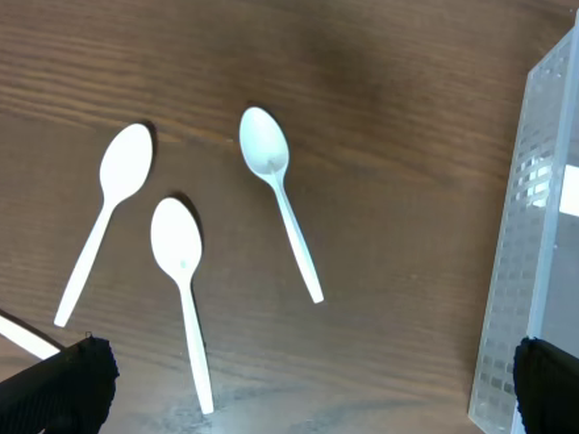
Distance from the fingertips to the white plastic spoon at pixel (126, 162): three hundred millimetres.
